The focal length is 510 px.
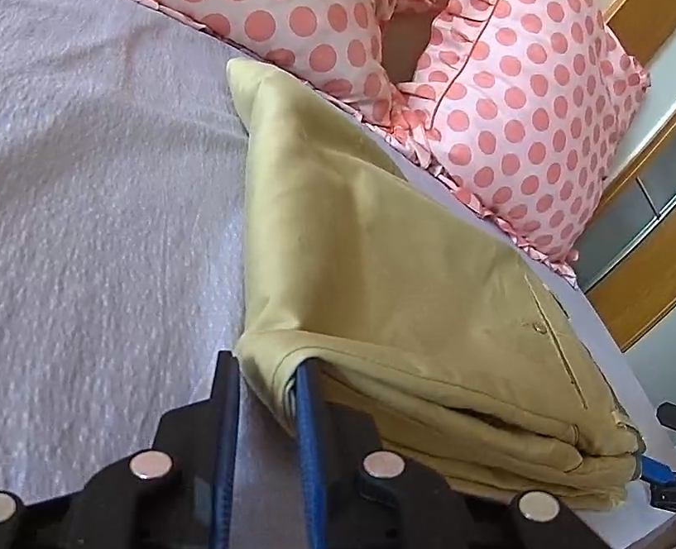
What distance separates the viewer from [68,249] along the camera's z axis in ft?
0.436

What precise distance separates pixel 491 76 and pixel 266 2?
314 millimetres

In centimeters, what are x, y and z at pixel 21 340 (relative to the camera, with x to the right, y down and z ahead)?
(-7.4, 1.7, 10.3)

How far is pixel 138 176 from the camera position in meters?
0.185

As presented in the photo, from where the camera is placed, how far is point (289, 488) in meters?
0.134

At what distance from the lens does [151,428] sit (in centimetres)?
11.6

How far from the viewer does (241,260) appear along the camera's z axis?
0.195 m

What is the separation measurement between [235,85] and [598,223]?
1.709 meters

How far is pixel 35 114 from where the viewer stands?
15.6 centimetres

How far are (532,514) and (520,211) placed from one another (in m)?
0.629

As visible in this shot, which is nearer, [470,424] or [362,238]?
[470,424]

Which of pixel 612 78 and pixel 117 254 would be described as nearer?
pixel 117 254

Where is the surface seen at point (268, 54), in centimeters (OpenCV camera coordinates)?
(-5.8, -19.6, 42.0)

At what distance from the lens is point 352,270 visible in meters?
0.209

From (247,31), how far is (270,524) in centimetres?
39.1

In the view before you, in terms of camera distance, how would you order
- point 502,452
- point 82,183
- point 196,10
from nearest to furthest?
point 82,183 → point 502,452 → point 196,10

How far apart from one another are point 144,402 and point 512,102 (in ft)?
1.897

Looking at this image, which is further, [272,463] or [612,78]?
[612,78]

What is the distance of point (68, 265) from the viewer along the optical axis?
129 mm

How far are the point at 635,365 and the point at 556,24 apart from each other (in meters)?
1.675

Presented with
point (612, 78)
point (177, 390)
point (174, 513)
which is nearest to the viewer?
point (174, 513)

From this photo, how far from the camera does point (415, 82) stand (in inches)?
24.27

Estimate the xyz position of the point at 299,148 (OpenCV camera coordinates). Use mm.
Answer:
(-18, -59, 232)
